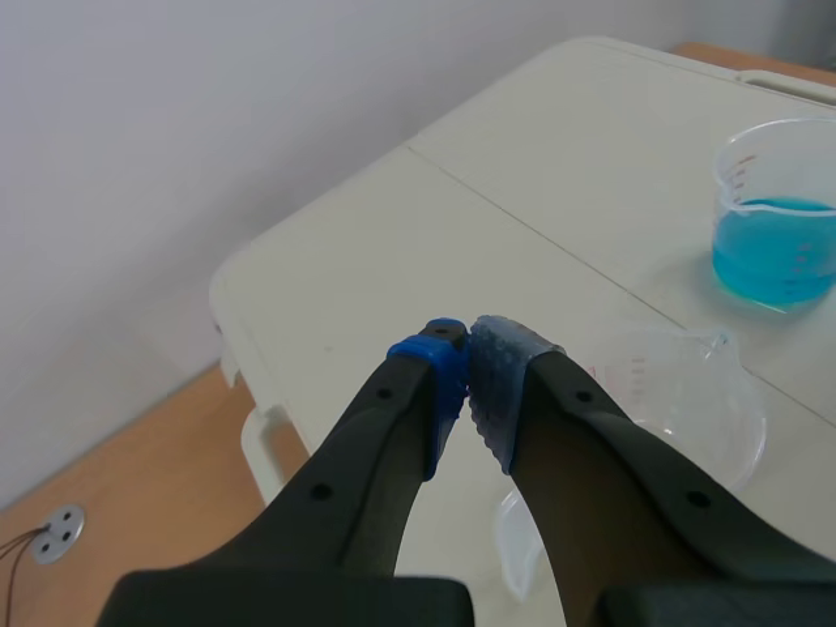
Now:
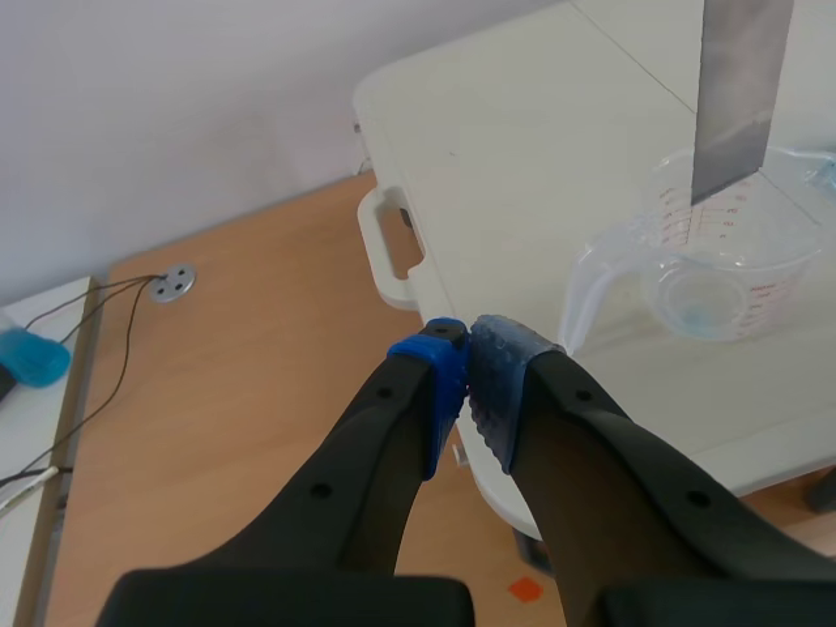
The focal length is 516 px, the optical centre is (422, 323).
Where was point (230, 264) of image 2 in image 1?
[123, 489]
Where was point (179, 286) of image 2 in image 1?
[67, 535]
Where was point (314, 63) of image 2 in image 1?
[162, 255]
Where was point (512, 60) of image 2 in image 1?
[366, 220]
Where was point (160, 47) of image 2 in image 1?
out of view
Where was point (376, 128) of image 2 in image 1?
[241, 333]
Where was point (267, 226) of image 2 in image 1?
[157, 430]
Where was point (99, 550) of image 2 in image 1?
out of view
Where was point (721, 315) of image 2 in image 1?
hidden
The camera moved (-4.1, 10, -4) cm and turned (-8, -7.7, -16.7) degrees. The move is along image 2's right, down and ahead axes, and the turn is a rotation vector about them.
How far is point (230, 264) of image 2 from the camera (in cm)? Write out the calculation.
In image 1: (123, 489)
Lens distortion: small
Without the rotation = (123, 489) rotated by (8, 7.7, 16.7) degrees = (193, 331)
Parallax in y = 331 − 264 = 67 px
Pixels from centre = 331 − 323 = 8 px
Depth = (focal length × move down − pixels from centre × move ahead) / parallax = (516 × 10 − 8 × (-4)) / 67 = (5160 − (-32)) / 67 = 5192 / 67 = 77.5 cm
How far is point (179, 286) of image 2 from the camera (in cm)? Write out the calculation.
In image 1: (67, 535)
Lens distortion: small
Without the rotation = (67, 535) rotated by (8, 7.7, 16.7) degrees = (139, 355)
Parallax in y = 355 − 286 = 69 px
Pixels from centre = 355 − 323 = 32 px
Depth = (focal length × move down − pixels from centre × move ahead) / parallax = (516 × 10 − 32 × (-4)) / 69 = (5160 − (-128)) / 69 = 5288 / 69 = 76.6 cm
